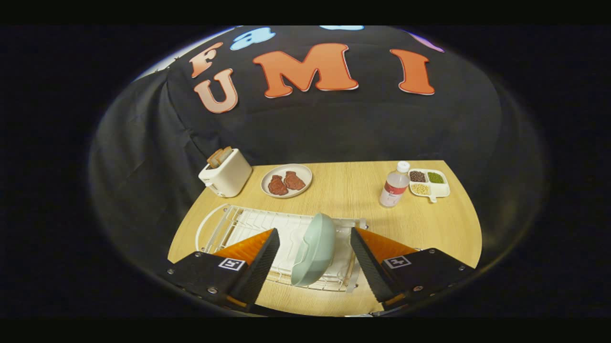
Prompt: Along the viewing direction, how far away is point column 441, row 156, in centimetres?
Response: 50.6 centimetres

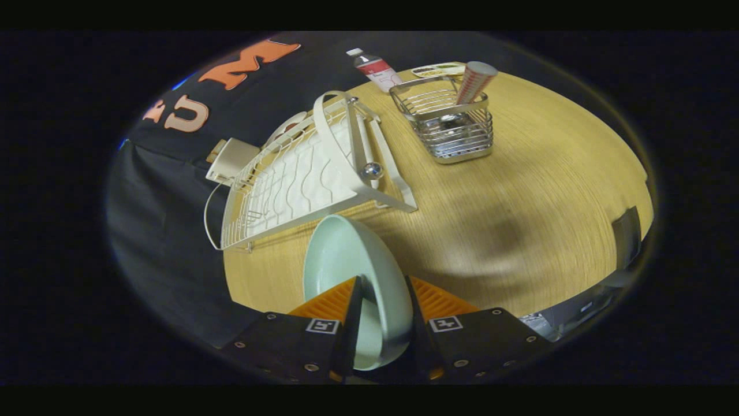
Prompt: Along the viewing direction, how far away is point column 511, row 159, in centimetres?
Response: 16.1 centimetres

